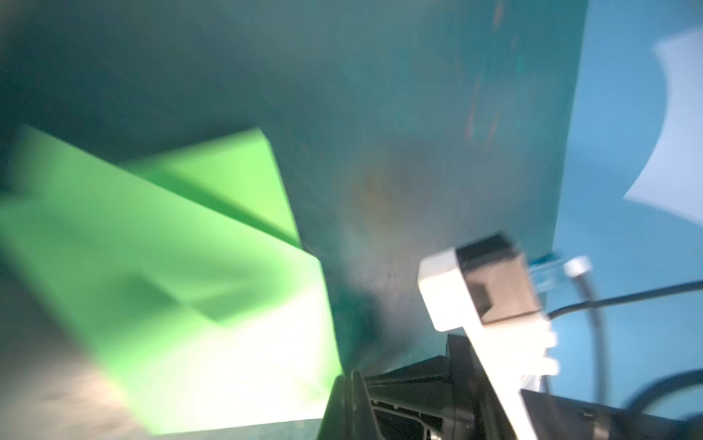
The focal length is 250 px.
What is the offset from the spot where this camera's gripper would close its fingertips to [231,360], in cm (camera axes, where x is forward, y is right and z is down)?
(3.7, -6.2, 1.4)

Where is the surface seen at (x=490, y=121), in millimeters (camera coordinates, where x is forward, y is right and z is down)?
(255, 147, -105)

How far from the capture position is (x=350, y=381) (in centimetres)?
8.5

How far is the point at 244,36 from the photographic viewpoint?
0.366 feet

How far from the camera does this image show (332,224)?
6.15 inches

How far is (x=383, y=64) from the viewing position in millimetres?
160

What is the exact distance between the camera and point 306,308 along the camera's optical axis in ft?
0.507

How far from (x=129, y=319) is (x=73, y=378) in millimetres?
26

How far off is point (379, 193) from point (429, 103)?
82 millimetres

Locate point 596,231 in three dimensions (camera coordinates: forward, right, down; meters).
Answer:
(0.430, 0.433, 0.002)

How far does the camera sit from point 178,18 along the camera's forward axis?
9.7 cm

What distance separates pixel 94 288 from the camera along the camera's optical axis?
0.094 metres

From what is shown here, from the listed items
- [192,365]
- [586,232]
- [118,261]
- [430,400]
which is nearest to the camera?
[118,261]

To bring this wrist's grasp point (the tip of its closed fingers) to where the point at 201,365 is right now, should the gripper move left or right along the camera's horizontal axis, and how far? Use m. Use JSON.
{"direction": "left", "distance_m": 0.072}

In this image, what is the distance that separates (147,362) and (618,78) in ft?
2.075

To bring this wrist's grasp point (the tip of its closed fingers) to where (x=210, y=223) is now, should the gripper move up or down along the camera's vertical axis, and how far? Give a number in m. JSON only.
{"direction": "up", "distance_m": 0.054}

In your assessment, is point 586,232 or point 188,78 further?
point 586,232

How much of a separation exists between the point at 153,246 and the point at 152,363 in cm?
5.0

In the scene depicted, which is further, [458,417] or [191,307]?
[458,417]

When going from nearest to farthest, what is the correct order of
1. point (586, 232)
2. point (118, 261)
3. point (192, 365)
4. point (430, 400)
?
1. point (118, 261)
2. point (192, 365)
3. point (430, 400)
4. point (586, 232)

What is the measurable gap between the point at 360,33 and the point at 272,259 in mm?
134

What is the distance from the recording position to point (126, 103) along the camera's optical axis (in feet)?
0.302

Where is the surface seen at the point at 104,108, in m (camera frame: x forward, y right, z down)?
(0.089, -0.088, -0.041)

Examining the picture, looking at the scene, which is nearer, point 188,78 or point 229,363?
point 188,78

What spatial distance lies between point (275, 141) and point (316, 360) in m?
0.132

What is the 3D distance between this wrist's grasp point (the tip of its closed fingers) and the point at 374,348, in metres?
0.116

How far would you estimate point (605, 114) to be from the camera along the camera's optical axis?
0.394 meters
